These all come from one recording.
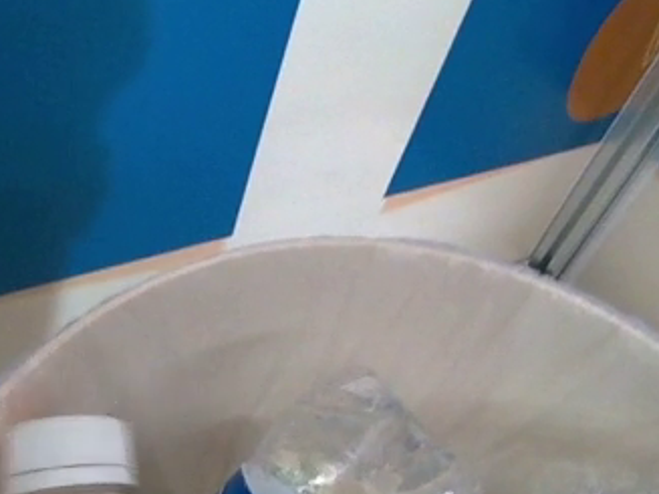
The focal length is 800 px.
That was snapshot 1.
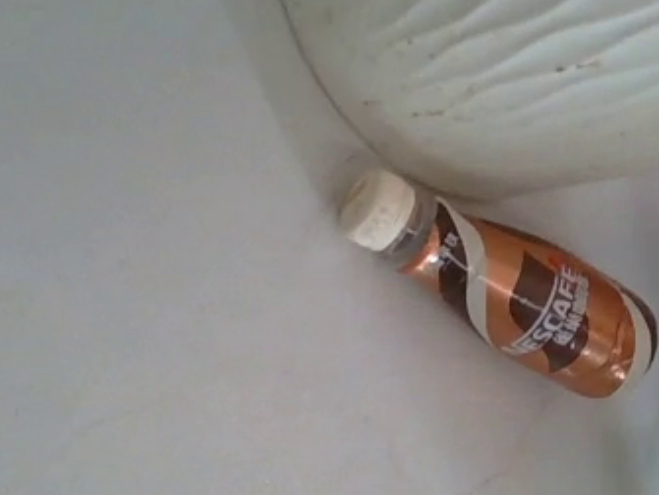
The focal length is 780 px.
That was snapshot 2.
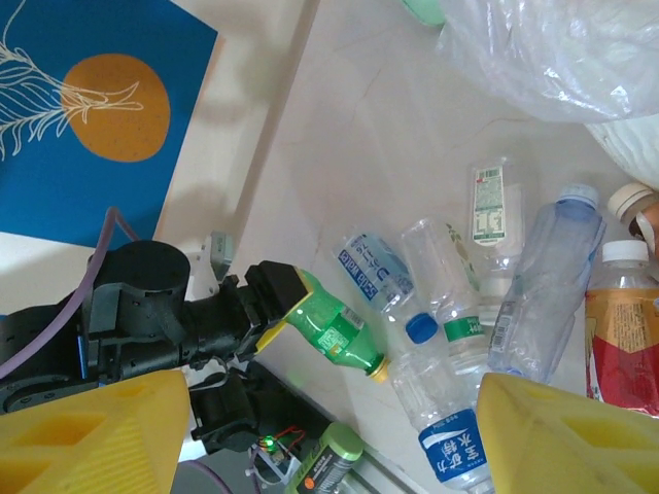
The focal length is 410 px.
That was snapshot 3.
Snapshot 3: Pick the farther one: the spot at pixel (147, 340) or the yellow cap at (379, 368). The yellow cap at (379, 368)
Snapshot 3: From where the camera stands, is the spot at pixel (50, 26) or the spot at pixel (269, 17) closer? The spot at pixel (50, 26)
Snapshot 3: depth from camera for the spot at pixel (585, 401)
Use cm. 7.5 cm
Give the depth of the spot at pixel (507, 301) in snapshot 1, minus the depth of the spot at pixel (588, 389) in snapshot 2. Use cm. -9.2 cm
